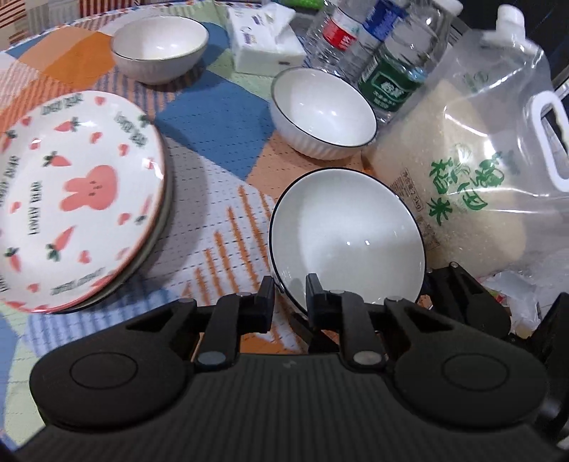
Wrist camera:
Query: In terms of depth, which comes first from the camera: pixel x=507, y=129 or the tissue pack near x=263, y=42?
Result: pixel x=507, y=129
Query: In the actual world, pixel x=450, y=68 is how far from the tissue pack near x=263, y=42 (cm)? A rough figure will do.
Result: 23
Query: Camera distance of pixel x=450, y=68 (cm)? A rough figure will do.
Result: 20
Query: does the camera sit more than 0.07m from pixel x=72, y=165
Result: Yes
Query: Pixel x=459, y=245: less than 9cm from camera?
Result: No
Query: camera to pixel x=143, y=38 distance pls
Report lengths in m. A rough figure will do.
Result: 0.25
